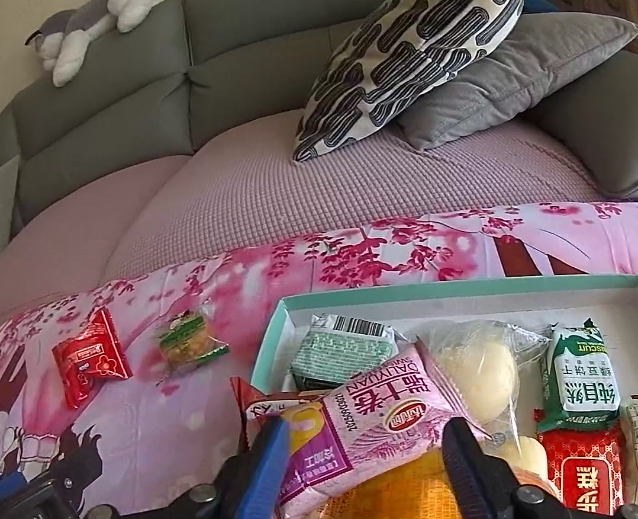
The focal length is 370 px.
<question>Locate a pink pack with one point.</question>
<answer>x=356, y=432</answer>
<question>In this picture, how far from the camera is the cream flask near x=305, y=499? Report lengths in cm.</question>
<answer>not in the image</answer>
